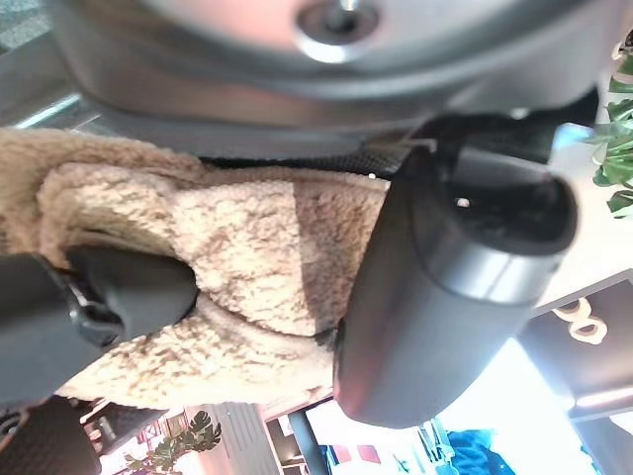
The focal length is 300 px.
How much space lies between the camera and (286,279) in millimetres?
94

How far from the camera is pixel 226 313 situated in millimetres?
93

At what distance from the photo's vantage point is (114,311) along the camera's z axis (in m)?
0.09

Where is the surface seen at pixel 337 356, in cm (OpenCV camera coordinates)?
(0.2, 3.2, 8.9)

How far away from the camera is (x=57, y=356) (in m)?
0.08

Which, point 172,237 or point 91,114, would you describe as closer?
point 172,237

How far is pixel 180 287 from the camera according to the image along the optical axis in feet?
0.30

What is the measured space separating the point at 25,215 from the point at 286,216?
0.08 metres

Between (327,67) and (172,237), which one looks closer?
(327,67)

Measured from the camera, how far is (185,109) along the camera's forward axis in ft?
0.19

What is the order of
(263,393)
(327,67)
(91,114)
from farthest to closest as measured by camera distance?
(91,114) > (263,393) > (327,67)

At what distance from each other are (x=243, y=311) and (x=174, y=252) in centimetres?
2.8

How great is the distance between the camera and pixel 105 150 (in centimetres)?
8.7

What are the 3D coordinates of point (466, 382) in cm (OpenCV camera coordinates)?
(3.1, 3.1, 7.0)

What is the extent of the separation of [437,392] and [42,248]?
119 millimetres

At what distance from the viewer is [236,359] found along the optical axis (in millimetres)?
94

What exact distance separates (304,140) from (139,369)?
0.09 metres

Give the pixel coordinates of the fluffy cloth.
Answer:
[238,287]
